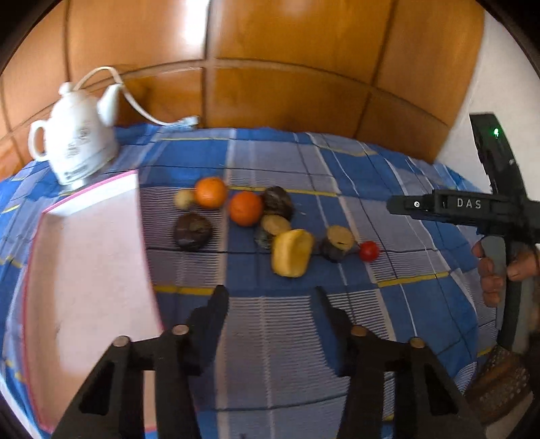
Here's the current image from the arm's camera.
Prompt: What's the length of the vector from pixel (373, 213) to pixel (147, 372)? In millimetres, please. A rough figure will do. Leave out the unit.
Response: 356

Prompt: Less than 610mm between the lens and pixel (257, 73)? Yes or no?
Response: yes

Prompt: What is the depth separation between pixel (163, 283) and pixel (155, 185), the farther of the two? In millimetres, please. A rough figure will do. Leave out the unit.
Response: 84

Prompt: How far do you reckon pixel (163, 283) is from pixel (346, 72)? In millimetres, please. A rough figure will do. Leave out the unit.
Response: 534

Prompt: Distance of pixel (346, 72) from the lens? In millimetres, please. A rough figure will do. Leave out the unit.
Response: 343

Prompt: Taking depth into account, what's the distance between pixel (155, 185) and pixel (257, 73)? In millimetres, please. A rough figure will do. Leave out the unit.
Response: 317

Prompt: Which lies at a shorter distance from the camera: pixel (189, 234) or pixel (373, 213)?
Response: pixel (189, 234)

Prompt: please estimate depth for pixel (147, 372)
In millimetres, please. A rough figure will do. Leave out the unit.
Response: 125

